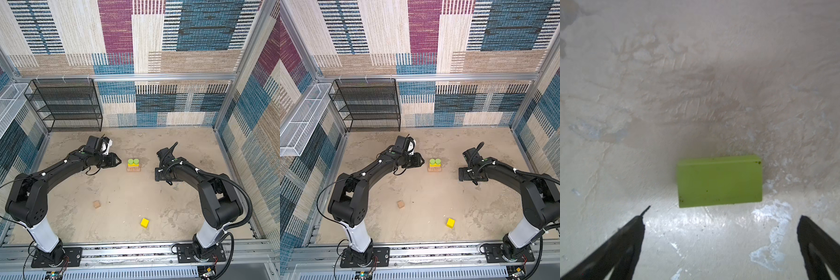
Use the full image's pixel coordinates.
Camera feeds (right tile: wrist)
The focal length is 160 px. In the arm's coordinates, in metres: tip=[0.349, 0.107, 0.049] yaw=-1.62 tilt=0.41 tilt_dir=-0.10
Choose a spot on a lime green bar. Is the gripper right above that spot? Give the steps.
Lime green bar: pixel (719, 182)
Where the gripper would land: (718, 201)
Error right in the image ≈ 0.000 m
Error up in the image ≈ 0.021 m
Image right, in the arm's axes = (cos(yaw), sin(yaw)) = (cos(-1.62), sin(-1.62)) = (-0.049, -0.999)
Image up, in the arm's axes = (-sin(yaw), cos(yaw)) = (0.999, -0.049)
Move = error right × image right + error up × image up = 0.000 × (-0.049, -0.999) + 0.021 × (0.999, -0.049) = (0.021, -0.001) m
Target = tip + move = (0.349, 0.107) + (0.021, -0.001) = (0.370, 0.106) m
Distance to move = √(0.021² + (-0.001)²) = 0.021 m
Lined up (within 0.02 m)? 0.021 ≥ 0.02, so no
